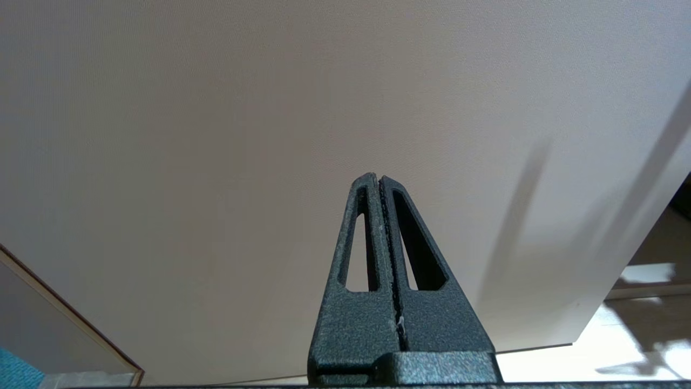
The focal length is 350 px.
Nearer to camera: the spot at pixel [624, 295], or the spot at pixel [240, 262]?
spot at pixel [240, 262]
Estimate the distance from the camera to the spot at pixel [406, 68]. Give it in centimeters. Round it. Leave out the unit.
36
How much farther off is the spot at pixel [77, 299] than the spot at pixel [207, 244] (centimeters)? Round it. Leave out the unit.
8
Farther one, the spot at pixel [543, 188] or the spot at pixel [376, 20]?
spot at pixel [543, 188]
